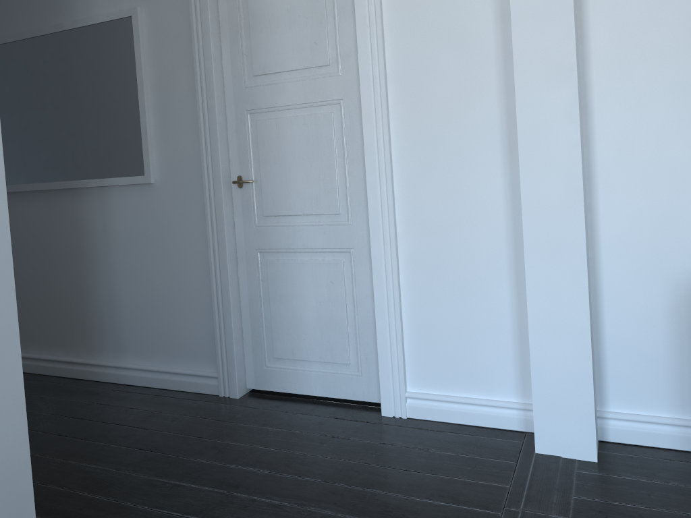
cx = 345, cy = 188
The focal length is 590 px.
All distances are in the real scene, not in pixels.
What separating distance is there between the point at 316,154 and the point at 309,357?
103 cm

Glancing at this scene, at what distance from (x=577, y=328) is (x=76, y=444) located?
2.22 m

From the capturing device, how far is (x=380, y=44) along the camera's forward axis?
8.70 feet

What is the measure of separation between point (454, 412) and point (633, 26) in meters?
1.76

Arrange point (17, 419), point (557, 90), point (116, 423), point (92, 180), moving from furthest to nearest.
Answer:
point (92, 180), point (116, 423), point (557, 90), point (17, 419)

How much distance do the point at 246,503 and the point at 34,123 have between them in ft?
8.55

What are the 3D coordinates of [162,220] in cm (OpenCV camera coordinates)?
(-100, 18, 326)

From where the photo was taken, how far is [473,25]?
2509 millimetres

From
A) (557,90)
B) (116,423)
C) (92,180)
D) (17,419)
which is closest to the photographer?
(17,419)

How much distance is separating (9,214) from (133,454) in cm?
198

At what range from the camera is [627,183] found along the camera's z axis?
90.9 inches

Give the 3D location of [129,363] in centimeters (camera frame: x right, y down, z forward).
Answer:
(-124, 101, 342)

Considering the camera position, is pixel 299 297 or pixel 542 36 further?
pixel 299 297

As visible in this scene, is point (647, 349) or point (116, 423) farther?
point (116, 423)

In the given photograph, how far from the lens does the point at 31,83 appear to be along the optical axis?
3576 millimetres

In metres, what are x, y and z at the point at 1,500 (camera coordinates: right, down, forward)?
(-0.95, 0.86, 1.64)

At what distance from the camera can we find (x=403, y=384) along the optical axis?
2.71 m

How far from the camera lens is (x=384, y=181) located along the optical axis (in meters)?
2.69

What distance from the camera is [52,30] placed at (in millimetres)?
3469

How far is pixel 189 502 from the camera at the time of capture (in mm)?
2145

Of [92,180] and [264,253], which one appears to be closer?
[264,253]

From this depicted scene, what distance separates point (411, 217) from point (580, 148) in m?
0.80

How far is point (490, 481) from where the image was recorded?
2153mm
